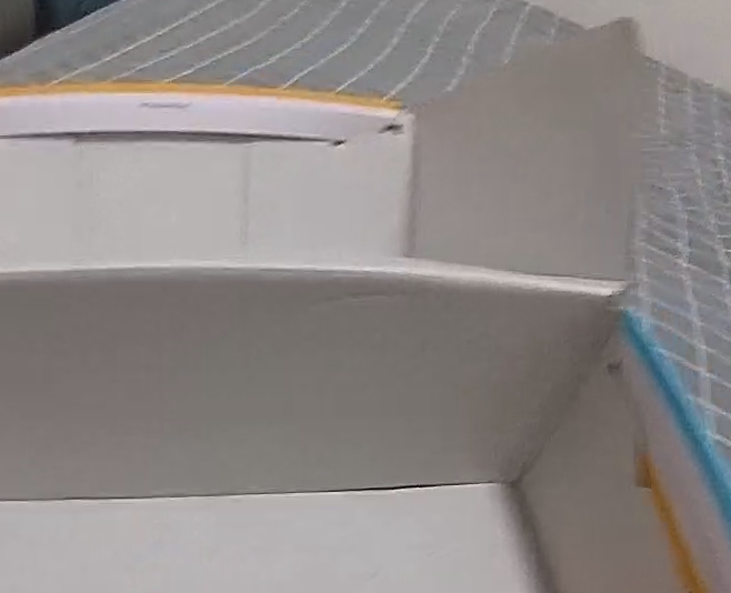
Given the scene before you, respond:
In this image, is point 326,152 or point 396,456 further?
point 326,152

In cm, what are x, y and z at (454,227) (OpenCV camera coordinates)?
(5.5, -4.3, 41.4)

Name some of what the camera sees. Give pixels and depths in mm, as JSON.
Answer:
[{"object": "open white box", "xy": [162, 394], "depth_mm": 234}]

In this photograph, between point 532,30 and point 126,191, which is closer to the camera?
point 126,191

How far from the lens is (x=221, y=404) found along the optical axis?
24.6 cm

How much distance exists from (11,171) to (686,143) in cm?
88.0

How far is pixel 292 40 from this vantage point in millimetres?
857

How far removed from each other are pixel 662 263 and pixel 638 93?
1.257 feet

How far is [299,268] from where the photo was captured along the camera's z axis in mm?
218

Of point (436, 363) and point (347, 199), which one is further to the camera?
point (347, 199)

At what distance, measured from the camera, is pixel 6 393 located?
21.3 cm

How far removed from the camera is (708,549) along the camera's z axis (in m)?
0.200

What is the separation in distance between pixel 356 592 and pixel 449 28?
0.898m

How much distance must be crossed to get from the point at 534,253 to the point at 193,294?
0.183 m

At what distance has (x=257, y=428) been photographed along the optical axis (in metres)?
0.258

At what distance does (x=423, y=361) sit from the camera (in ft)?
0.843

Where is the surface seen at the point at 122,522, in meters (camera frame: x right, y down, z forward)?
(-0.099, 0.093, 0.258)

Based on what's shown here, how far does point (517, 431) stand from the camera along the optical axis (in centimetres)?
30.1
